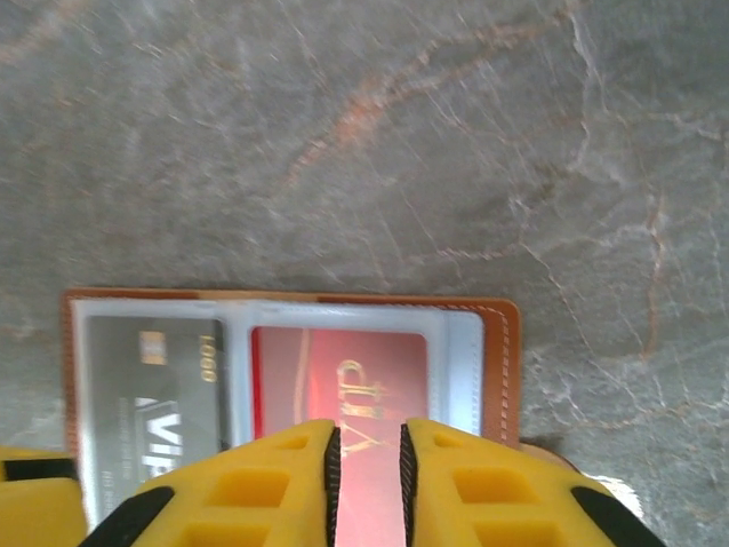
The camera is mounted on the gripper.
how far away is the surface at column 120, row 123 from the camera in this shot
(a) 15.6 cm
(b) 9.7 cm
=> a
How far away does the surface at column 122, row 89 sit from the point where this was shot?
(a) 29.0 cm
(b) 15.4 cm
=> b
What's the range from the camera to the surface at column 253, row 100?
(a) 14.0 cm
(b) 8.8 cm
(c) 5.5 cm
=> a
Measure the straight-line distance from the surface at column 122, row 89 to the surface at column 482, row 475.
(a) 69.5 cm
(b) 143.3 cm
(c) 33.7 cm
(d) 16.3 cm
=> d
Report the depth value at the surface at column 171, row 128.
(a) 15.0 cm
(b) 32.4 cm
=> a
